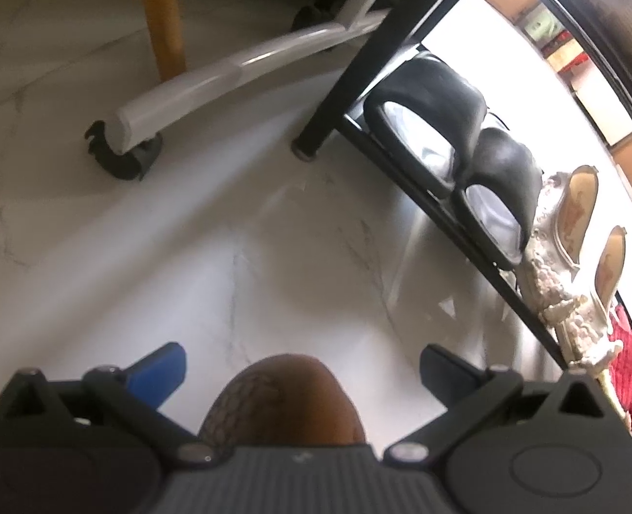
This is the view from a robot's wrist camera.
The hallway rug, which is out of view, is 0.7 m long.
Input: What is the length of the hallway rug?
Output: 0.7 m
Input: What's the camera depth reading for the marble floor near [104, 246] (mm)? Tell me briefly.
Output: The depth of the marble floor near [104, 246] is 249 mm.
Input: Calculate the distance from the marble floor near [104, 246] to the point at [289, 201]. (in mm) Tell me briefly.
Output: From the marble floor near [104, 246] to the point at [289, 201] it is 176 mm.
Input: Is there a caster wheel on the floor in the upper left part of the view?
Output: Yes, a black caster wheel is at the end of a pale chair-like leg.
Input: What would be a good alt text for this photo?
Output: A gripper points down at a pale, shiny floor beside a black rack holding footwear.
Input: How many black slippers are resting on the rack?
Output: Two
